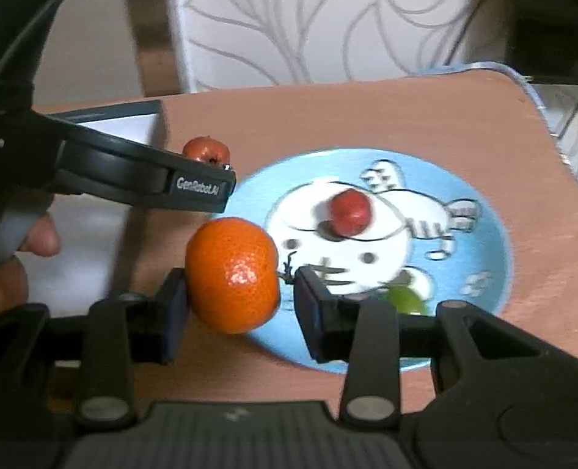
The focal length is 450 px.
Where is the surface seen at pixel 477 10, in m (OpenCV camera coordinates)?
(0.284, -0.312, 0.561)

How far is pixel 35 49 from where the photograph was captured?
0.340 ft

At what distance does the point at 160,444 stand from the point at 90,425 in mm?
11

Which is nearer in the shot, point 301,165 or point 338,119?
point 301,165

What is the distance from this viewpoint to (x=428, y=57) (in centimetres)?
61.9

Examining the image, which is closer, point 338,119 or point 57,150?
point 57,150

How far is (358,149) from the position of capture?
36.5 cm

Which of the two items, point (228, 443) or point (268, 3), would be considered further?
point (268, 3)

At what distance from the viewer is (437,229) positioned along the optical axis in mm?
332

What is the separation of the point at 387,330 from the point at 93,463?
5.9cm

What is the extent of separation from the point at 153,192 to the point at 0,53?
2.56 inches

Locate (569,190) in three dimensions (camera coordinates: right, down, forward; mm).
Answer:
(267, -31, 369)

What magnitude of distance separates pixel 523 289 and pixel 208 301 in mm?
249

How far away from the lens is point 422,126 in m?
0.458

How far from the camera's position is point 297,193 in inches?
14.14

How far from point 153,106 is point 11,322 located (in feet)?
1.282

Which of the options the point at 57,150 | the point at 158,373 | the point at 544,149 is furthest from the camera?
the point at 544,149

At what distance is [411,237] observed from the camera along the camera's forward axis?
0.332 m

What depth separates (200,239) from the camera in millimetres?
140

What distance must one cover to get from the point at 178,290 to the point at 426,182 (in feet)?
0.886

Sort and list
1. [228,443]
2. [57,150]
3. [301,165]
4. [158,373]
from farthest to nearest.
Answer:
[301,165] → [158,373] → [57,150] → [228,443]

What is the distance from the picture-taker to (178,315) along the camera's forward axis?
116 mm

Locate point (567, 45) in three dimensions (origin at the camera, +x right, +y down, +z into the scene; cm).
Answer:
(41.0, -25.0, 52.2)
